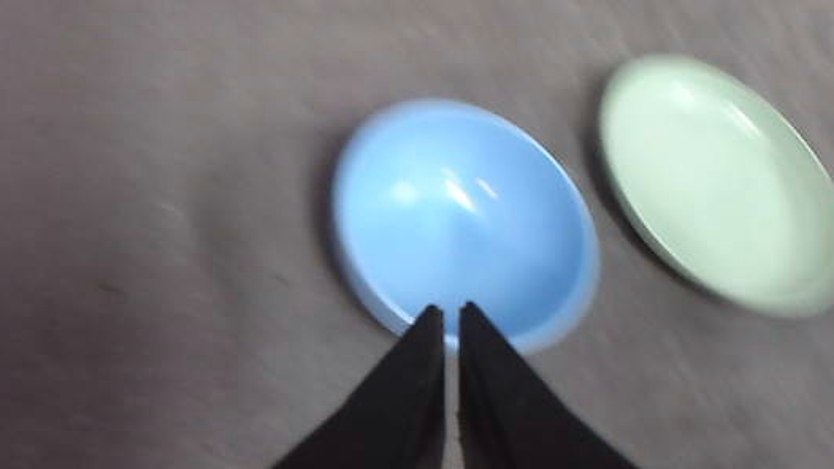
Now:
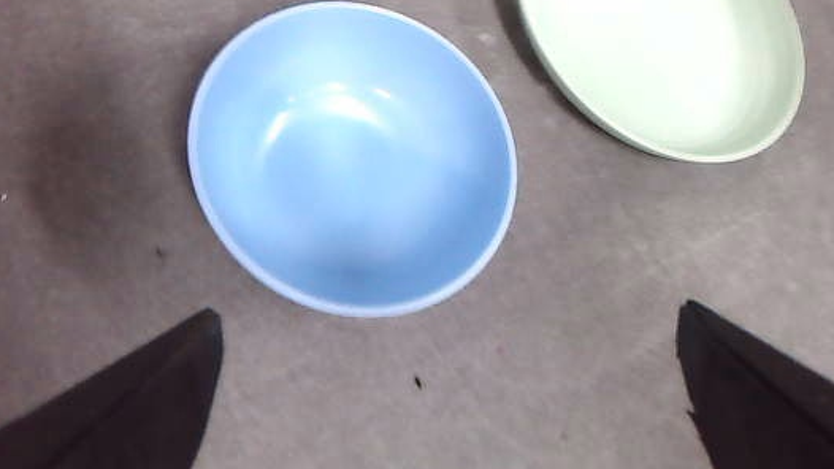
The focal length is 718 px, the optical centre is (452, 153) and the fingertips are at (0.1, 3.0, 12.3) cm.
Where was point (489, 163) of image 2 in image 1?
[567, 258]
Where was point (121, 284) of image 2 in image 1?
[249, 297]
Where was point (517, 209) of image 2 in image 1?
[581, 315]
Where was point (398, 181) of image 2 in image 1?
[487, 263]
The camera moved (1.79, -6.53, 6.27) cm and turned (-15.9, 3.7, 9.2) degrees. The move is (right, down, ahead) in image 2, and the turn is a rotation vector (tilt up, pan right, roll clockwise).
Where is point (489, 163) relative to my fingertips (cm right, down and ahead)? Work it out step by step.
Match in image 1: (567, 258)
Lens distortion: small
Without the rotation = (567, 258) rotated by (15.9, -3.7, -9.2) degrees = (519, 42)
Parallax in y = 42 - 163 = -121 px
Pixels from centre = 42 - 153 = -111 px
Depth = (focal length × move down - pixels from centre × move ahead) / parallax = (718 × (-6.53) - (-111) × 6.27) / (-121) = (-4688.54 - (-695.97)) / (-121) = -3992.57 / (-121) = 33.0 cm
Right of the camera = (x - centre x) × depth / focal length = (489 - 452) × 33.0 / 718 = 1.7 cm
Down from the camera = (y - centre y) × depth / focal length = (163 - 153) × 33.0 / 718 = 0.5 cm
From the fingertips = (right, down, depth) - fingertips = (1.7, 0.5, 33.0) - (0.1, 3.0, 12.3) = (1.6, -2.5, 20.7) cm
Would closing now pinch that exact spot? no
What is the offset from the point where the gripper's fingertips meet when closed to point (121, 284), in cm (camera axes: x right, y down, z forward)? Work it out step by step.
Match in image 1: (249, 297)
Lens distortion: small
Without the rotation = (249, 297) rotated by (15.9, -3.7, -9.2) degrees = (213, 132)
Parallax in y = 132 - 284 = -152 px
Pixels from centre = 132 - 153 = -21 px
Depth = (focal length × move down - pixels from centre × move ahead) / parallax = (718 × (-6.53) - (-21) × 6.27) / (-152) = (-4688.54 - (-131.67)) / (-152) = -4556.87 / (-152) = 30.0 cm
Right of the camera = (x - centre x) × depth / focal length = (121 - 452) × 30.0 / 718 = -13.8 cm
Down from the camera = (y - centre y) × depth / focal length = (284 - 153) × 30.0 / 718 = 5.5 cm
From the fingertips = (right, down, depth) - fingertips = (-13.8, 5.5, 30.0) - (0.1, 3.0, 12.3) = (-13.9, 2.5, 17.7) cm
Would closing now pinch that exact spot? no
